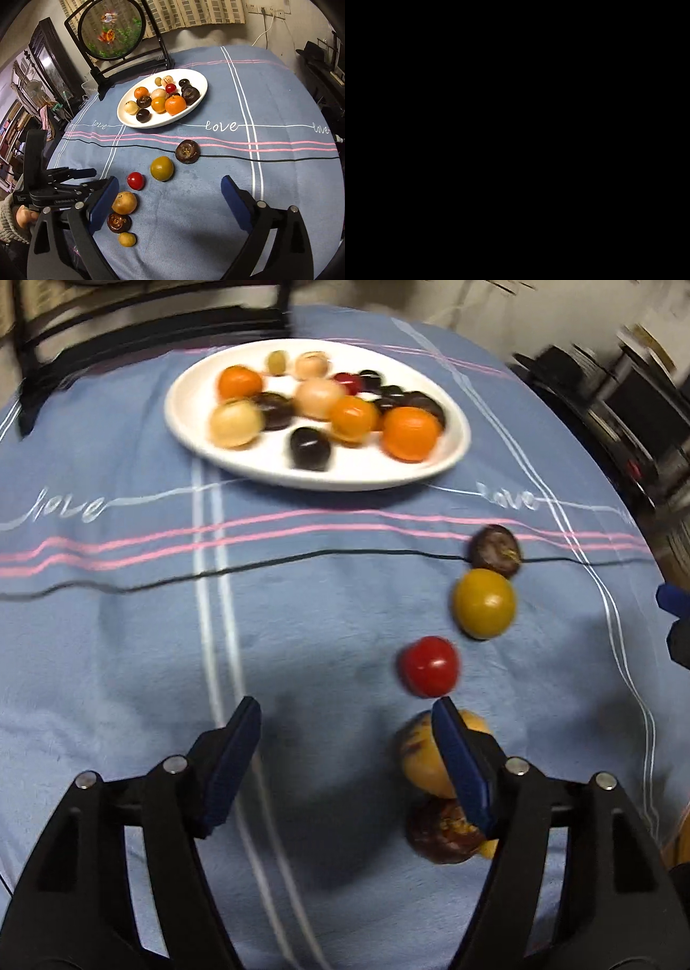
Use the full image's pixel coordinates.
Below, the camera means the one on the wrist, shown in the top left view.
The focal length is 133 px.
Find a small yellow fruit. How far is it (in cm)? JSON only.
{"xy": [127, 239], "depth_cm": 15.7}
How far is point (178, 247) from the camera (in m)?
0.146
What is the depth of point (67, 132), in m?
0.447
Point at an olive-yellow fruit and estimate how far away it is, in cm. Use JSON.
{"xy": [162, 168], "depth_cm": 20.4}
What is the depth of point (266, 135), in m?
0.195
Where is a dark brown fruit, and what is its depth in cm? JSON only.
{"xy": [119, 222], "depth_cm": 18.0}
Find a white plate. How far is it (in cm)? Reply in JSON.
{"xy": [194, 75], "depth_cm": 34.5}
